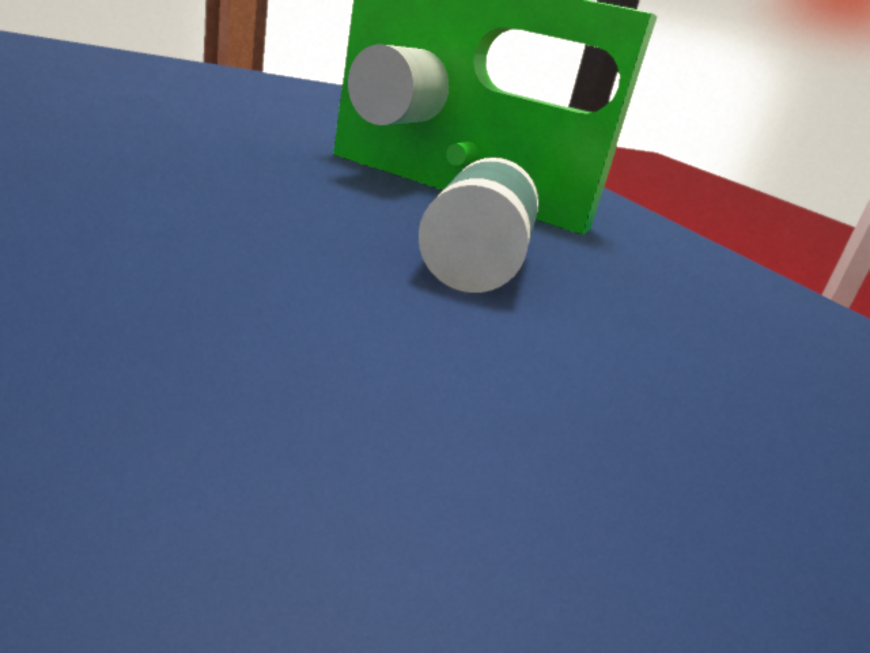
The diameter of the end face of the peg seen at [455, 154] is 1.4 centimeters.
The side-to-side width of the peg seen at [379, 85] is 4.8 centimeters.
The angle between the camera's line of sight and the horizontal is 25°.
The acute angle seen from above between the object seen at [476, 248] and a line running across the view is 78°.
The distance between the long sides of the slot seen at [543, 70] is 3.9 centimeters.
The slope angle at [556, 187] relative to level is 90°.
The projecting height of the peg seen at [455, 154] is 2.1 centimeters.
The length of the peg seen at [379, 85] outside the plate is 5.2 centimeters.
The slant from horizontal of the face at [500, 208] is 90°.
